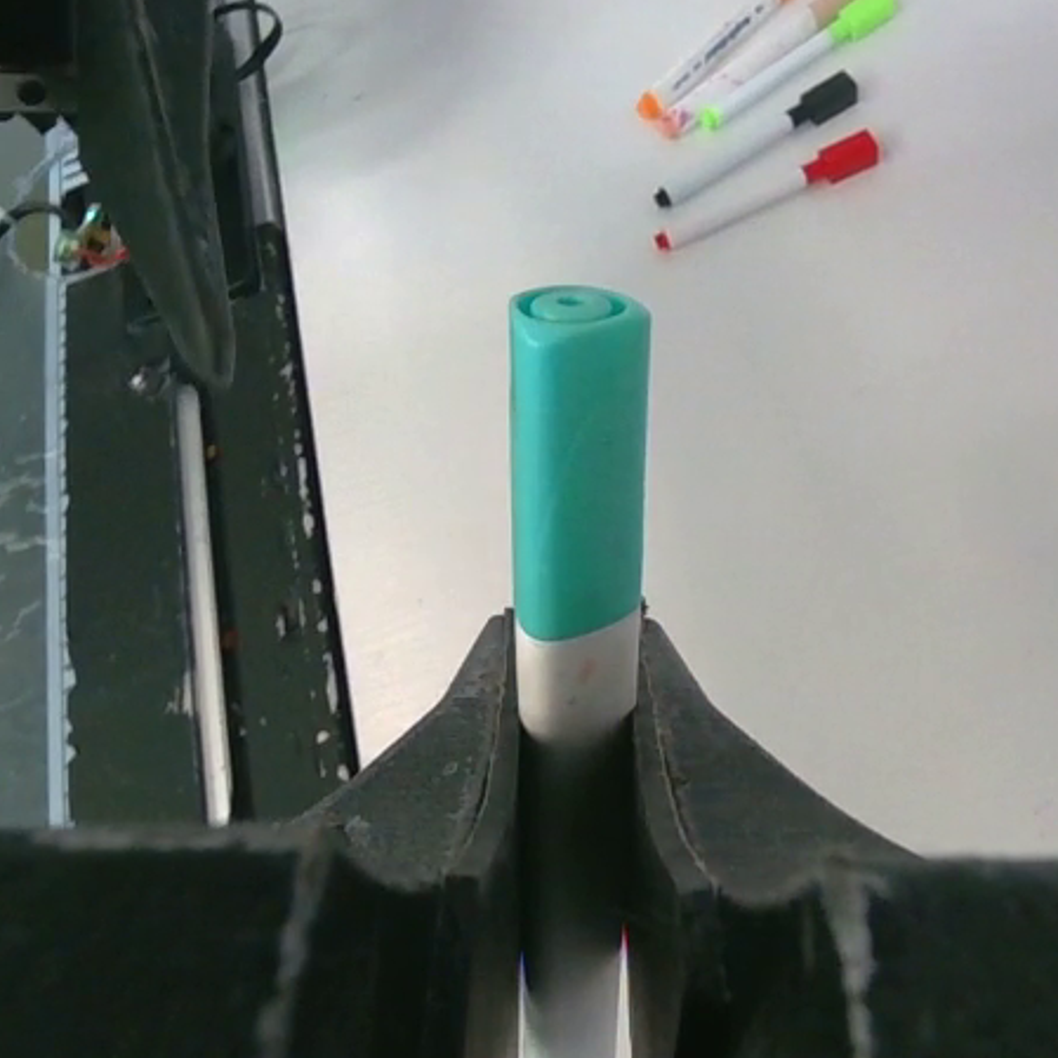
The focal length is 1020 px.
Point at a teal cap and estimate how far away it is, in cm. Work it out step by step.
Pixel: (578, 323)
Endpoints: (579, 288), (579, 635)
Apparent size = 635 − 288 = 347 px
True size ≈ 3.2 cm
Depth = focal length × true size / apparent size = 1020 × 3.2 / 347 = 9.4 cm
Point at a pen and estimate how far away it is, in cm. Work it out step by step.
Pixel: (835, 93)
Endpoints: (656, 197), (854, 83)
Apparent size = √((854 − 656)² + (197 − 83)²) = 228 px
True size ≈ 10.3 cm
Depth = focal length × true size / apparent size = 1020 × 10.3 / 228 = 46.1 cm
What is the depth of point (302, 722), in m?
0.40
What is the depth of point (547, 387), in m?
0.09
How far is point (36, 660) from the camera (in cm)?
43.8
